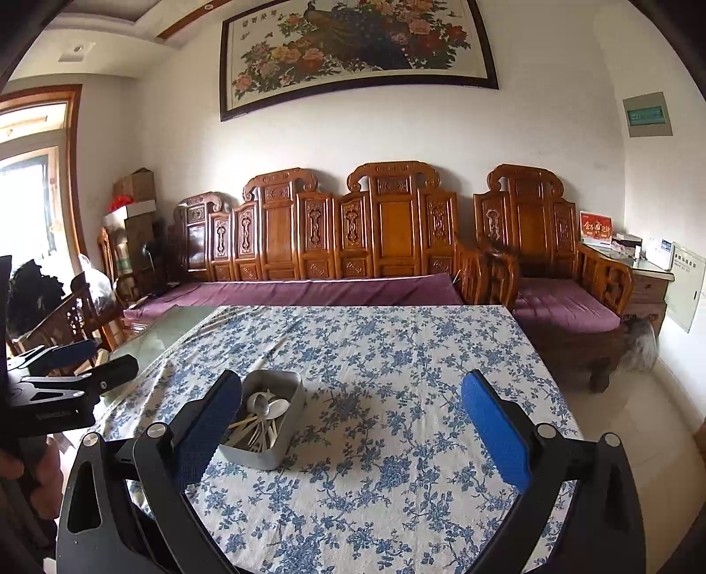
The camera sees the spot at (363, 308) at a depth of 89.6 centimeters.
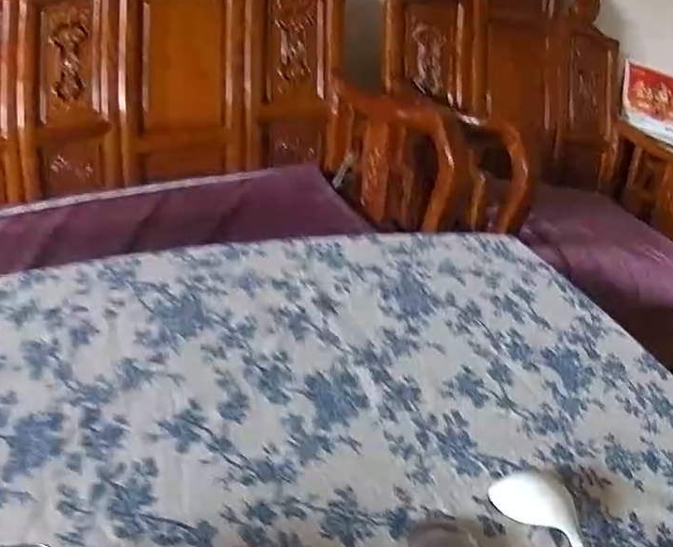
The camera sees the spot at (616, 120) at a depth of 149.2 centimeters.
